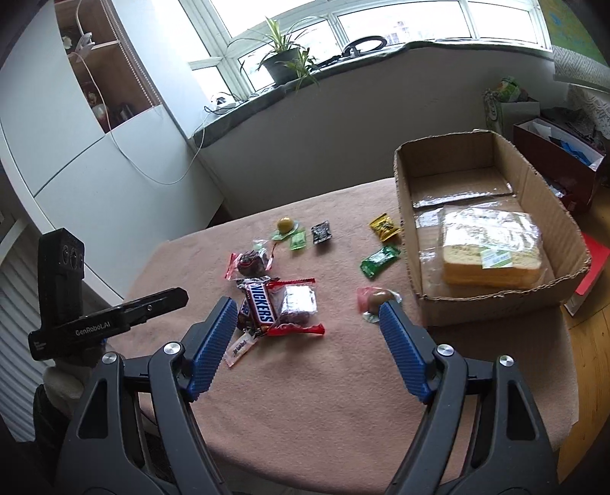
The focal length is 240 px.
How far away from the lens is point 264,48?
1.090m

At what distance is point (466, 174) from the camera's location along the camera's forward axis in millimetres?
283

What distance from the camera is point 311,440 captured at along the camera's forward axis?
0.475 ft

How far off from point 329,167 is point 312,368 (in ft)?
2.380

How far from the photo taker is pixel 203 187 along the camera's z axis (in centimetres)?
86.4

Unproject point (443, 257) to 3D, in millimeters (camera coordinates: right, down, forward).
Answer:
(120, 15, 181)

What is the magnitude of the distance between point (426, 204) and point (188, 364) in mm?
305

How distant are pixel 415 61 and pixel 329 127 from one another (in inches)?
14.54

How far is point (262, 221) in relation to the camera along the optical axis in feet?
1.412

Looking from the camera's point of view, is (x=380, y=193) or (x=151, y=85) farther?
(x=151, y=85)

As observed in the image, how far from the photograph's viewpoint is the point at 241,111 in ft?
2.282

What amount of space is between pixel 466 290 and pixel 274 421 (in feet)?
0.696

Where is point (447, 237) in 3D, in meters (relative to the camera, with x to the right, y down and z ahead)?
(0.129, -0.003, 0.188)

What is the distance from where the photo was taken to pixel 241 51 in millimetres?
1072

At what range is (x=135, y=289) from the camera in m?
0.481

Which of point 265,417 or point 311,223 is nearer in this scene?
point 265,417

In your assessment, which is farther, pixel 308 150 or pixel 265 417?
pixel 308 150

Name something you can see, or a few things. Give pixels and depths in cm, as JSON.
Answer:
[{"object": "cardboard box", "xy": [488, 305], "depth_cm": 12.3}, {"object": "brown round sweet", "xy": [376, 297], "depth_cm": 21.3}, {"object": "bread packet", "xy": [492, 248], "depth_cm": 15.8}]
